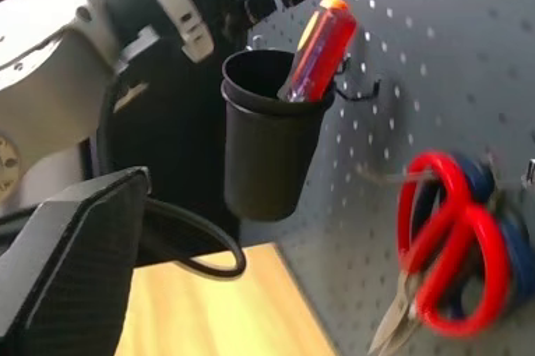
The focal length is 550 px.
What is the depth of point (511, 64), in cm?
28.1
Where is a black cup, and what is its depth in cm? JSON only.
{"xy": [267, 183], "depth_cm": 43.7}
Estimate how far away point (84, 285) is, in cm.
7.6
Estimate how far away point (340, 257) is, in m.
0.504
